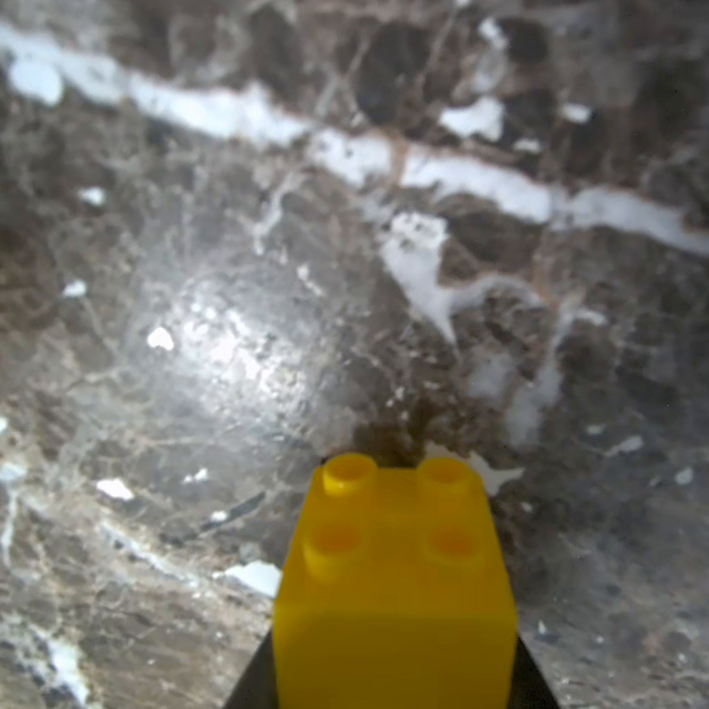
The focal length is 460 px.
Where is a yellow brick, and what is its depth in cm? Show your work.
Pixel: (394, 605)
Opposite edges: (274, 602), (514, 602)
Span in the image = 514 - 274 = 240 px
Actual span: about 3.2 cm
Distance from the camera = focal length * actual span / span in the image = 460 * 3.2 / 240 = 6.1 cm
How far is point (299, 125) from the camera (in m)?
0.072
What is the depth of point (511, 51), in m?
0.067
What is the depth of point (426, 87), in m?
0.069
